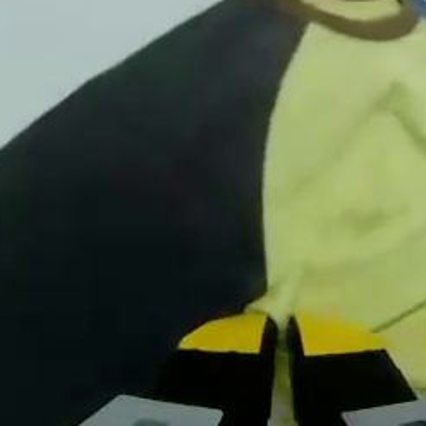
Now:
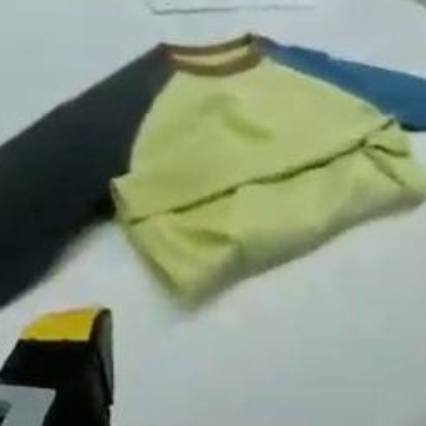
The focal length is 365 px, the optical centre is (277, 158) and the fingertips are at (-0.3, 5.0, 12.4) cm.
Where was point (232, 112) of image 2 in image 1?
[414, 114]
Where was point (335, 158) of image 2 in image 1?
out of view
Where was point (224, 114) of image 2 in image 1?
[397, 113]
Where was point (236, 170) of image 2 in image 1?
out of view
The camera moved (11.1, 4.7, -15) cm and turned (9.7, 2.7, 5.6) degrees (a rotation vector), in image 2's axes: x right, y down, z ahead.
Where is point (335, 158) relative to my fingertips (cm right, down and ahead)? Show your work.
Same point in image 1: out of view, so can't triangulate
Estimated depth ≈ 34.4 cm
Right of the camera = (x − centre x) × depth ÷ focal length = (335 − 277) × 34.4 ÷ 365 = 5.5 cm
Down from the camera = (y − centre y) × depth ÷ focal length = (158 − 158) × 34.4 ÷ 365 = 0.0 cm
Offset = (right, down, depth) − fingertips = (5.5, 0.0, 34.4) − (-0.3, 5.0, 12.4) = (5.8, -5.0, 22.0) cm
Is that point where the fingertips would close? no
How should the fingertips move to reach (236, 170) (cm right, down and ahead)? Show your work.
Same point in image 1: out of view, so can't triangulate
Estimated depth ≈ 29.9 cm
Right of the camera = (x − centre x) × depth ÷ focal length = (236 − 277) × 29.9 ÷ 365 = -3.4 cm
Down from the camera = (y − centre y) × depth ÷ focal length = (170 − 158) × 29.9 ÷ 365 = 1.0 cm
Offset = (right, down, depth) − fingertips = (-3.4, 1.0, 29.9) − (-0.3, 5.0, 12.4) = (-3.1, -4.0, 17.5) cm
Is that point where the fingertips would close? no
